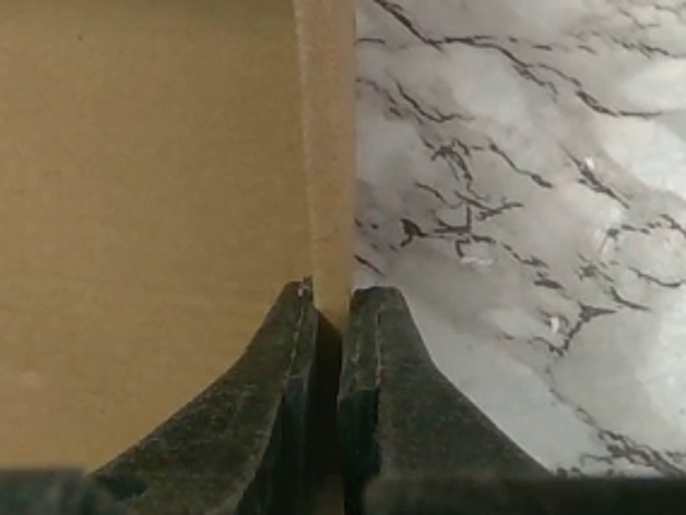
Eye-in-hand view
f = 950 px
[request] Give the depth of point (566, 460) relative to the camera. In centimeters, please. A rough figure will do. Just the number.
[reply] 20
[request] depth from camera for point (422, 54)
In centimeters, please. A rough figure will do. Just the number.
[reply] 20
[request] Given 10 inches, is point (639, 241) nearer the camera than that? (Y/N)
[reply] Y
